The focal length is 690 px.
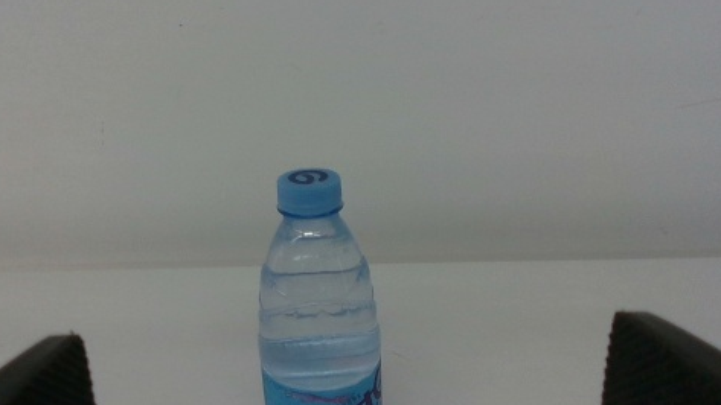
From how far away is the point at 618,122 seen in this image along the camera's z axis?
62.4 cm

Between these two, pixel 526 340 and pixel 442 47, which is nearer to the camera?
pixel 526 340

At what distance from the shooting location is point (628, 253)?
0.68 m

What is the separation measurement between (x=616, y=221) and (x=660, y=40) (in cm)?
16.8

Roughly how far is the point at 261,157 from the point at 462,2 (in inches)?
8.70

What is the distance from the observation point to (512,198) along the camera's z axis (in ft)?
2.13

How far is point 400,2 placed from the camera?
57.5cm

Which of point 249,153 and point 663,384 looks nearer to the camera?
point 663,384

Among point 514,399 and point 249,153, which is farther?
point 249,153

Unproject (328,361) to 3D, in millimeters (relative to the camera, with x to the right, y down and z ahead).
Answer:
(-16, 79, 340)

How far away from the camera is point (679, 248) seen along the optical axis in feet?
2.22

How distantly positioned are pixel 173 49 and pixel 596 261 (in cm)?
40.9

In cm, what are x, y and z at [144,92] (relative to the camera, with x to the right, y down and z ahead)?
(-19.1, -9.8, 60.1)

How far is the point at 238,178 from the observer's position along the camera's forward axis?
0.64m

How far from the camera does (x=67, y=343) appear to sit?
0.11 m

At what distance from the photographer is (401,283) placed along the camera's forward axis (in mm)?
567

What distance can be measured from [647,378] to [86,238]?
2.072ft

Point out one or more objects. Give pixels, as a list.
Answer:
- water bottle (322,320)
